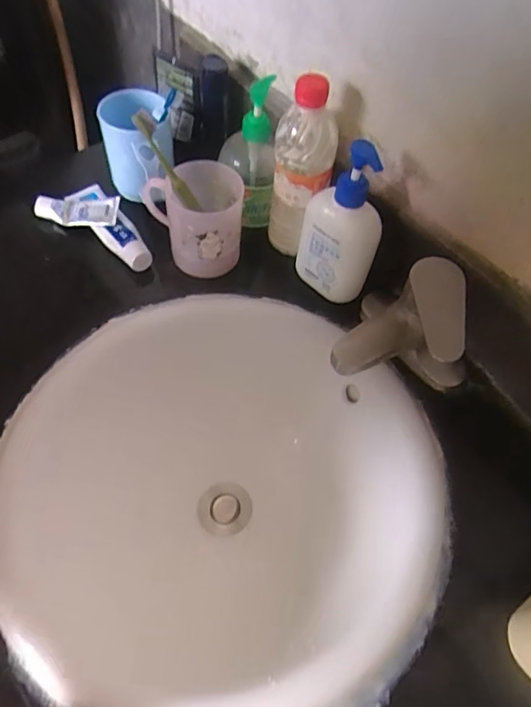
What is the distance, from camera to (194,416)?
1.895 ft

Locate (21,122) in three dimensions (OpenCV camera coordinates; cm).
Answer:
(-41.8, -39.5, 86.4)

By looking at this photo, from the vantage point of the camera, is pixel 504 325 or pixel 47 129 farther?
pixel 47 129

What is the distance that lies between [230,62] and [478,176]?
1.102 feet

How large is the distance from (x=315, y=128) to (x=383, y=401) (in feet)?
0.94

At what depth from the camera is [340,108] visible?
0.53 meters

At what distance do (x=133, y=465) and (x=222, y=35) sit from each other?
0.53 metres

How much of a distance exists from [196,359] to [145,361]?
0.06 metres

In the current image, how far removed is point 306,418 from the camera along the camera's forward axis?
22.48 inches

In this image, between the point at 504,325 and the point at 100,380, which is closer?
the point at 504,325

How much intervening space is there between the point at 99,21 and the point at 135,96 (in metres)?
0.41

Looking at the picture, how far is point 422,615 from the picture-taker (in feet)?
1.37

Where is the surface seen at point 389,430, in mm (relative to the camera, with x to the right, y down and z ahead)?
(132, 82, 540)

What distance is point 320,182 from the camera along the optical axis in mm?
533

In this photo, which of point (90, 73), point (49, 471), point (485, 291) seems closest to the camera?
point (485, 291)

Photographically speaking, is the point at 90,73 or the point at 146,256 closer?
the point at 146,256

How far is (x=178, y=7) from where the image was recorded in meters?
0.70

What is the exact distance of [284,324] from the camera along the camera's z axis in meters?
0.55

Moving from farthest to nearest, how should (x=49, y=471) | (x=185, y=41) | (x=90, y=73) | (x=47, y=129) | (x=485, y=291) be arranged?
1. (x=90, y=73)
2. (x=47, y=129)
3. (x=185, y=41)
4. (x=49, y=471)
5. (x=485, y=291)

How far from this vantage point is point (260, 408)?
0.58 metres

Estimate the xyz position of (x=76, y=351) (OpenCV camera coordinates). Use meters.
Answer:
(-0.197, -0.002, 0.527)

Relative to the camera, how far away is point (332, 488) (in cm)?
56.5

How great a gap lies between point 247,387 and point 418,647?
29.6cm
